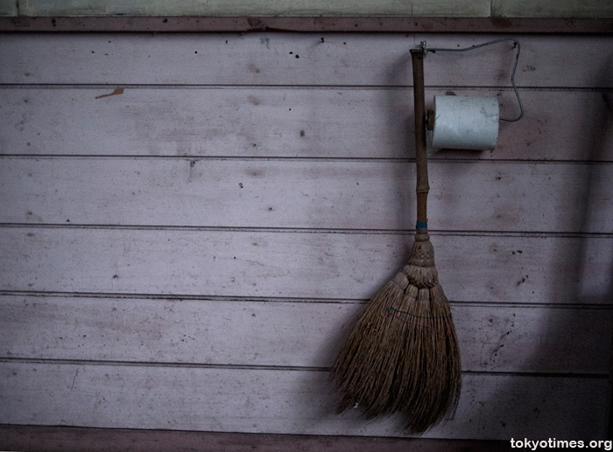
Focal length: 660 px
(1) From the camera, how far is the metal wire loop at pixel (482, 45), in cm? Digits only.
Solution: 119.0
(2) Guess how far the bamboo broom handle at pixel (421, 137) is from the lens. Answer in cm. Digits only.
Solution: 116.5
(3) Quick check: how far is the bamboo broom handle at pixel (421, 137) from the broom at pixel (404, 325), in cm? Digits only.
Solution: 33.5
